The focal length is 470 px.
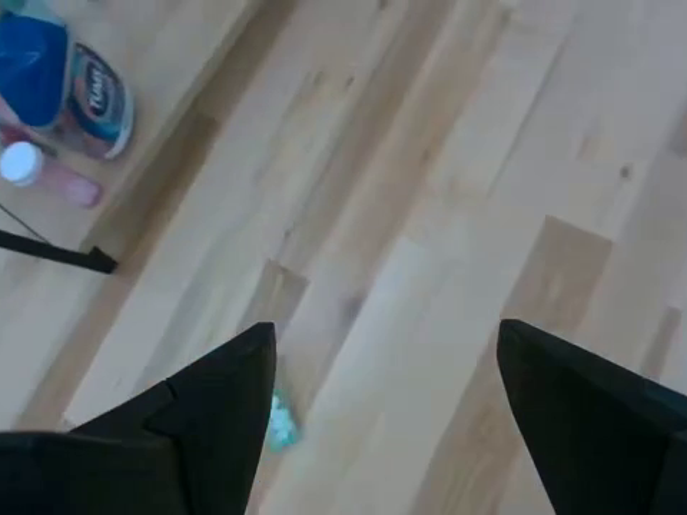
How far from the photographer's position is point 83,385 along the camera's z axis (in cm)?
36.6

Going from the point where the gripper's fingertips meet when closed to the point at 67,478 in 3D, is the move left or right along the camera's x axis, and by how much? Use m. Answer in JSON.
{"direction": "left", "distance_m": 0.034}

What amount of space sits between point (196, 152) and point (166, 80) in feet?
0.198

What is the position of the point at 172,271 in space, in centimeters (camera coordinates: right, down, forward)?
(-13.8, 1.1, 37.3)

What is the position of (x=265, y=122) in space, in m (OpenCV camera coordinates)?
(-0.065, -0.112, 0.387)

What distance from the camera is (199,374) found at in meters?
0.077

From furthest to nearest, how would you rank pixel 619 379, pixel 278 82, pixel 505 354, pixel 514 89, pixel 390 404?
pixel 278 82, pixel 514 89, pixel 390 404, pixel 505 354, pixel 619 379

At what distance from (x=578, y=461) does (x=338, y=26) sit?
0.395 m

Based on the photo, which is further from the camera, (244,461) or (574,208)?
(574,208)

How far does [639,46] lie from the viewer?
13.32 inches

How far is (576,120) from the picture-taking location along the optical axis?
1.100 ft

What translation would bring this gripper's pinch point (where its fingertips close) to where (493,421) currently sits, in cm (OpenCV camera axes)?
(8.8, 8.7, 19.2)

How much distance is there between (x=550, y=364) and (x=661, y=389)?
0.017m

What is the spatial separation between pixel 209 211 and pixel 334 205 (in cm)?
10.4

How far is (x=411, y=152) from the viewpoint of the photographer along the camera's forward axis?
35.6 centimetres

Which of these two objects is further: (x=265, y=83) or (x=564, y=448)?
(x=265, y=83)

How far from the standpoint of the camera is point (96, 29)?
38.6 cm

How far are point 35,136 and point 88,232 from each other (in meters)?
0.082

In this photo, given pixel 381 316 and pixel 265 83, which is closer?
pixel 381 316

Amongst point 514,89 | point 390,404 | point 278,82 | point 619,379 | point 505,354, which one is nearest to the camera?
point 619,379

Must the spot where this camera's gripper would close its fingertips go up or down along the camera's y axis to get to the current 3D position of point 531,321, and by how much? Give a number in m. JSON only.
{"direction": "down", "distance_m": 0.023}

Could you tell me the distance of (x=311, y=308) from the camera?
13.53 inches

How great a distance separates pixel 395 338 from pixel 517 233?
11.3cm

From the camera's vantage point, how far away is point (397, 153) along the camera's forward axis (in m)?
0.358

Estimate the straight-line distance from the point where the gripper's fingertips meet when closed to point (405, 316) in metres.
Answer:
0.223

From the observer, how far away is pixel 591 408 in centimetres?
7.1

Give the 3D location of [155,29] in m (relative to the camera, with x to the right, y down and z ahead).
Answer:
(-0.152, -0.184, 0.374)
